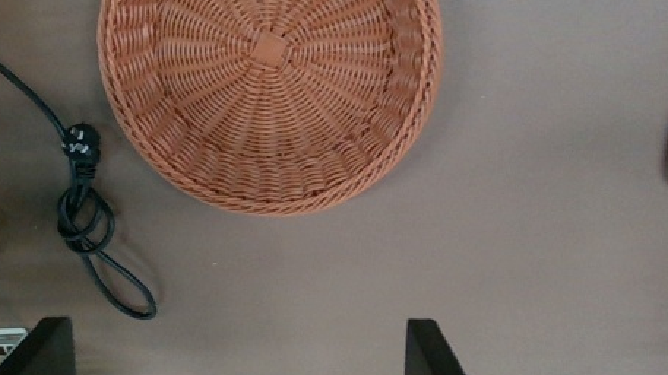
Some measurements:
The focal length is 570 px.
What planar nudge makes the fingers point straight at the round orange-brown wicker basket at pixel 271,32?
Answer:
right by 0.001 meters, up by 0.095 meters
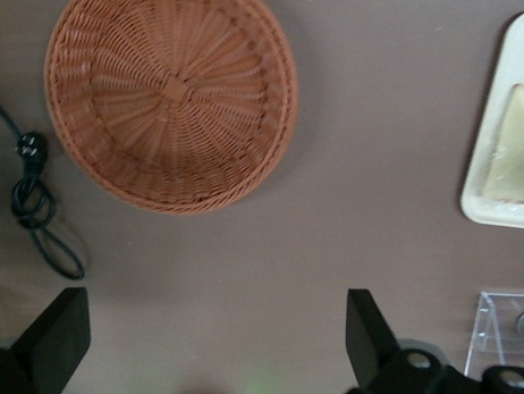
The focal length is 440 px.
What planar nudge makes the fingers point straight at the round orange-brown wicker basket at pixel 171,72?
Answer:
left by 0.085 meters, up by 0.089 meters
